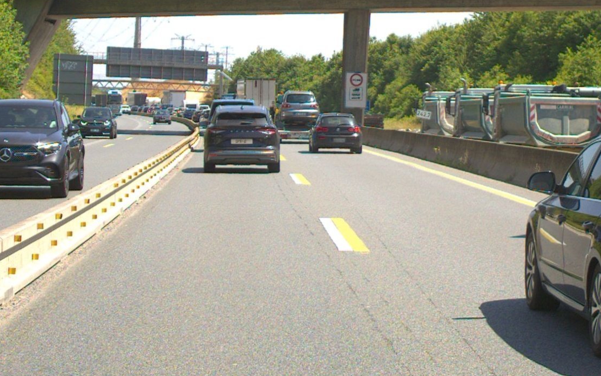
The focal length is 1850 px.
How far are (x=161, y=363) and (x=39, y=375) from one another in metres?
0.83

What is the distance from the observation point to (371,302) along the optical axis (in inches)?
580

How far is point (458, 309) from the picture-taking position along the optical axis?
14232 mm

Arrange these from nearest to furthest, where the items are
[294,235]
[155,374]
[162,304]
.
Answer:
1. [155,374]
2. [162,304]
3. [294,235]

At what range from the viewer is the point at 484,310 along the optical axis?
14.3 m

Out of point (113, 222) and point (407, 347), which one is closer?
point (407, 347)

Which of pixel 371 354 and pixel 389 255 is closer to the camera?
pixel 371 354

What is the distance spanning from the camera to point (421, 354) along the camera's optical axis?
1166 cm

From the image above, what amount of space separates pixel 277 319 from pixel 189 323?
0.73 meters

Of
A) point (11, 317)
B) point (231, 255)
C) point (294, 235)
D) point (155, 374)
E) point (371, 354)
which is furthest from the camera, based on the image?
point (294, 235)

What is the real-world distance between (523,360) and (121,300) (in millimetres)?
4247

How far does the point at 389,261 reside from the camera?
18.5m

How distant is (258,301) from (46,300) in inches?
65.6

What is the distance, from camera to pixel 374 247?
2030 centimetres

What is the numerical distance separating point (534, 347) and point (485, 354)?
51 cm

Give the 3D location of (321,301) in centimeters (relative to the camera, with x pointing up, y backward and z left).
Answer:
(-89, -1469, -17)

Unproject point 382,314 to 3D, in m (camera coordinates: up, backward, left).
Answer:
(-0.94, -13.82, -0.61)

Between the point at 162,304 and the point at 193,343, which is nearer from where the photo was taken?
the point at 193,343

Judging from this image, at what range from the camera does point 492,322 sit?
1336 centimetres

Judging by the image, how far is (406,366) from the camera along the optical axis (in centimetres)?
1106

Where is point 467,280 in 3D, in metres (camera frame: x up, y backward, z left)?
(-0.82, -16.67, -1.51)

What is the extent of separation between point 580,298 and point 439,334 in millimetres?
1047

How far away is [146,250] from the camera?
1951 cm
